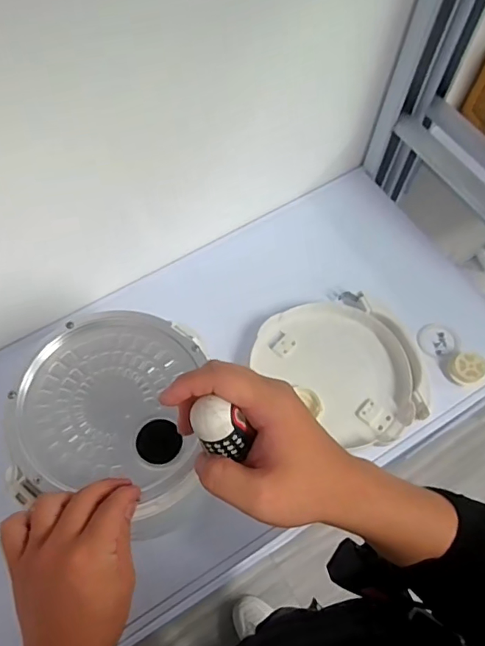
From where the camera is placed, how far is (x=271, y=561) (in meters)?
1.372

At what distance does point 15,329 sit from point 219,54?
1.535 ft

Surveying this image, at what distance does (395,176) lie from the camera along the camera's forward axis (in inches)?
35.81

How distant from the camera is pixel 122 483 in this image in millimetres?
396

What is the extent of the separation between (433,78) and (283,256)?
0.315 m

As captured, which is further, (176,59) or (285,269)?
(285,269)

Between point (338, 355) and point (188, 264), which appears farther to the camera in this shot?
point (188, 264)

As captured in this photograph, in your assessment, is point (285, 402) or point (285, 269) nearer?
point (285, 402)

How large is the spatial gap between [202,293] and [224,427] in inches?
21.34

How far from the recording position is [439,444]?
1.670m

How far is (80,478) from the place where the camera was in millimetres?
428

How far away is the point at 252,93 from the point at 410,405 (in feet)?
1.570

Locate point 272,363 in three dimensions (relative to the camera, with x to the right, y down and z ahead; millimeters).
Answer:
(40, 57, 678)

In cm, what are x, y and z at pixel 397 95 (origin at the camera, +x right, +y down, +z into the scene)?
(21.5, -31.5, 76.4)

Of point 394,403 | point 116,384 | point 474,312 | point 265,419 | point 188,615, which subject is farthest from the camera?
point 188,615

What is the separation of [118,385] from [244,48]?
1.653 ft

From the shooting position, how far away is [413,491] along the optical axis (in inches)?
13.63

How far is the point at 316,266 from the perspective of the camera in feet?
2.796

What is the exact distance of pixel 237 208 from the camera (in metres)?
0.814

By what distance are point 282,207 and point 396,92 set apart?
217 mm

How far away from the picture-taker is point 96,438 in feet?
1.435

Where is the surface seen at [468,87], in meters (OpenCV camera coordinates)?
(0.373, -0.385, 0.909)

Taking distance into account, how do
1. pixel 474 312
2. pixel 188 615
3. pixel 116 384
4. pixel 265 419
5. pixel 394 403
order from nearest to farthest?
pixel 265 419, pixel 116 384, pixel 394 403, pixel 474 312, pixel 188 615
